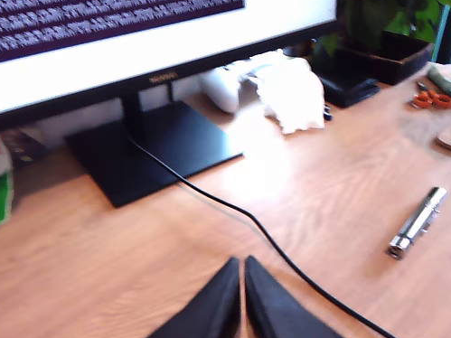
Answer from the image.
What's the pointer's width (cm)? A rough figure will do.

2 cm

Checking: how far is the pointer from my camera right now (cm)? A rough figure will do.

40 cm

